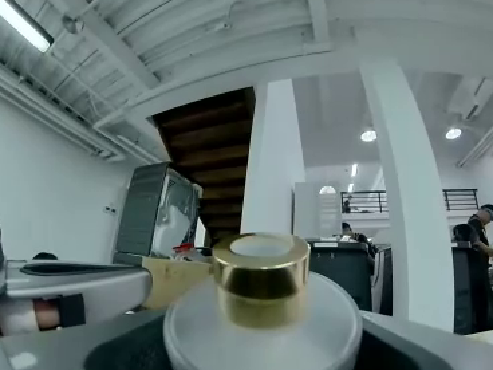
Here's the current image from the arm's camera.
How much is the width of the shiny gold metal cap located at <260, 272>? No need to be exact.
=> Approximately 3 centimeters.
Say the depth of the bottle located at <263, 341>. No need to be exact.
=> The depth is 6 centimeters.
What's the distance to the shiny gold metal cap located at <260, 272> from the camera position? No need to be exact.
=> The depth is 5 centimeters.
